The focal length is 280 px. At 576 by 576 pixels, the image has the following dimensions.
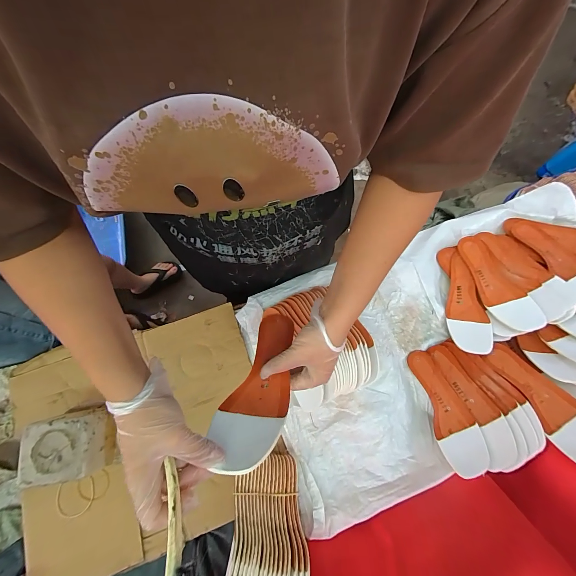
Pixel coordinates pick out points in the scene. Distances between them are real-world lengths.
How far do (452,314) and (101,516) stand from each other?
86.0cm

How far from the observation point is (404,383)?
63.2 centimetres

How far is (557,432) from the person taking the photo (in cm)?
49.4

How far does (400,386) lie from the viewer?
0.625m

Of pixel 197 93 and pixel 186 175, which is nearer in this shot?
pixel 197 93

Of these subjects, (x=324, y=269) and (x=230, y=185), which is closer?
(x=230, y=185)

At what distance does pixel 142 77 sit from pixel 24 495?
0.807 m

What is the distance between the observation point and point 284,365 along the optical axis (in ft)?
1.153

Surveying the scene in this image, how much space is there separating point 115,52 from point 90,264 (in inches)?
9.53

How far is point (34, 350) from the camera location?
0.665 metres

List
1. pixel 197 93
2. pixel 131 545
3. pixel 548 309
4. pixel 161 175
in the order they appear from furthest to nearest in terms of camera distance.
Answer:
pixel 548 309 > pixel 131 545 > pixel 161 175 > pixel 197 93

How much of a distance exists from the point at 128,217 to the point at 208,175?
4.552 ft

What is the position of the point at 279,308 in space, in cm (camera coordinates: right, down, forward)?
(-2.1, 4.7, 65.1)

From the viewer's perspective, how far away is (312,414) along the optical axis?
608mm

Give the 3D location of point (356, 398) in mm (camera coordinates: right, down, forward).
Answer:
(149, 239, 607)

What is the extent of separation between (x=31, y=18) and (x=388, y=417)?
0.695m

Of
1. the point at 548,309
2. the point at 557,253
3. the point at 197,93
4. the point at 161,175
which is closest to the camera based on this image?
the point at 197,93

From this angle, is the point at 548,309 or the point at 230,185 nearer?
the point at 230,185

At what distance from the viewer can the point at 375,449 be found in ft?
1.913

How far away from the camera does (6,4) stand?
12.9 centimetres

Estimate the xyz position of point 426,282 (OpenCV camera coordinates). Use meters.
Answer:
(0.338, -0.014, 0.682)

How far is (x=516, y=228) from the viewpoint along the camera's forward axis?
71.4 cm

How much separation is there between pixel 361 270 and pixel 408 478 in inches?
18.60
